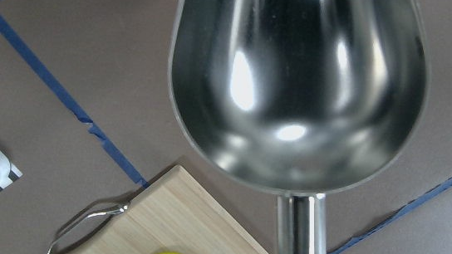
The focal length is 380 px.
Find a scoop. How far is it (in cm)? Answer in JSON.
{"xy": [297, 70], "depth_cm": 11.6}
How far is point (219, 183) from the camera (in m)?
0.386
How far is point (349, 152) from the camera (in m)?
0.119
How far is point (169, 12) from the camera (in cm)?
32.6
